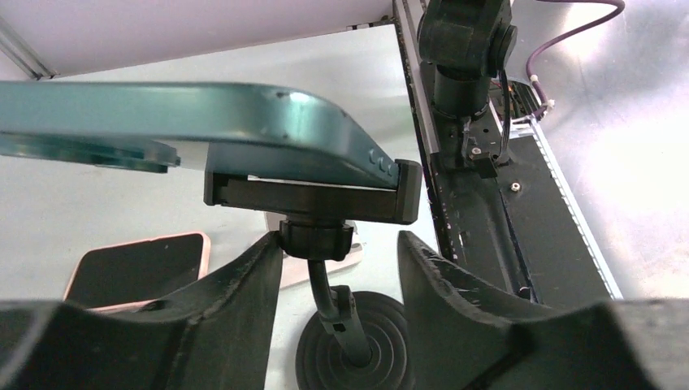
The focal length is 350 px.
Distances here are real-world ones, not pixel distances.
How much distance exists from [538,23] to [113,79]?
2.347 ft

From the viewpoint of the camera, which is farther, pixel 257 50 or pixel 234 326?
pixel 257 50

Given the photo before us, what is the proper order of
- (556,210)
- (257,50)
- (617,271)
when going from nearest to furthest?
(617,271) < (556,210) < (257,50)

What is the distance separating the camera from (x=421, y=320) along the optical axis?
10.9cm

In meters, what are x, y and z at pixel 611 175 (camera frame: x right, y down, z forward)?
(0.273, -0.021, 0.357)

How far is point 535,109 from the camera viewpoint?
0.421m

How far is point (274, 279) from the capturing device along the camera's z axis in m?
0.122

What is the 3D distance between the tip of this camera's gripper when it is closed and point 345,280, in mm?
199

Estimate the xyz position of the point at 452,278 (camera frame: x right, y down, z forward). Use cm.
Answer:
(2.7, 2.1, 9.1)

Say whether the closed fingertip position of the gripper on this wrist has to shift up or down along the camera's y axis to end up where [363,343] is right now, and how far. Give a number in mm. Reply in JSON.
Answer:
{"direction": "down", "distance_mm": 83}

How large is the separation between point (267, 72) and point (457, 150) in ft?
1.094

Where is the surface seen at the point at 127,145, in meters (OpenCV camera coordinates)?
(-0.039, -0.009, 0.062)

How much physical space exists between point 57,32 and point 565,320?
35.60 inches

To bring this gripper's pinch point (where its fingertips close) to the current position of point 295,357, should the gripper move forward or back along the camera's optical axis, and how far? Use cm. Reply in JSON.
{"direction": "forward", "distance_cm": 15.4}

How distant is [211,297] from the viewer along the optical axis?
78 mm

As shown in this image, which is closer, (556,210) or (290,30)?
(556,210)

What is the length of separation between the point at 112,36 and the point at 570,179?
0.804 meters

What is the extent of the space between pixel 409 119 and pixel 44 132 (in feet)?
1.396

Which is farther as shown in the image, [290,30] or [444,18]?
[290,30]

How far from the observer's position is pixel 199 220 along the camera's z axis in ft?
1.332

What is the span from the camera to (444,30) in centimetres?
32.3

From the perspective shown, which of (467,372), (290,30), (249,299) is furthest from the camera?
(290,30)

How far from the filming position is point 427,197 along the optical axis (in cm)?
38.1

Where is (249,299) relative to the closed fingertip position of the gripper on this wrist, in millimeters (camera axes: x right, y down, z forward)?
(-23, 10, -57)

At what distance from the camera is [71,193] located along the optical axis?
464 mm

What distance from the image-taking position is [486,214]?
13.85 inches

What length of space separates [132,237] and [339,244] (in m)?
0.375
